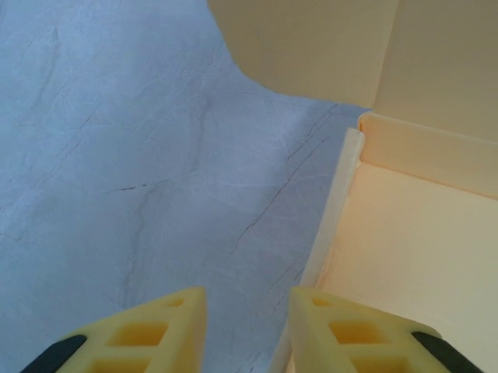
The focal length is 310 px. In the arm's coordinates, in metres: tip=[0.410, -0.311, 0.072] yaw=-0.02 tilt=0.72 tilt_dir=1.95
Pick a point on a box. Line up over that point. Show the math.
Box: at (405, 246)
Where the gripper would land: (282, 284)
Error right in the picture ≈ 0.053 m
Error up in the picture ≈ 0.017 m
Picture right, in the arm's axes = (cos(yaw), sin(yaw)) = (cos(-0.02), sin(-0.02)) = (1.000, -0.020)
Picture up, in the arm's axes = (-sin(yaw), cos(yaw)) = (0.020, 1.000)
Move = error right · picture right + error up · picture up = 0.053 · (1.000, -0.020) + 0.017 · (0.020, 1.000) = (0.053, 0.016) m
New position = tip + move = (0.410, -0.311) + (0.053, 0.016) = (0.463, -0.295) m
Distance to move = √(0.053² + 0.016²) = 0.055 m
Lined up to begin with (within 0.02 m)? 0.055 ≥ 0.02, so no
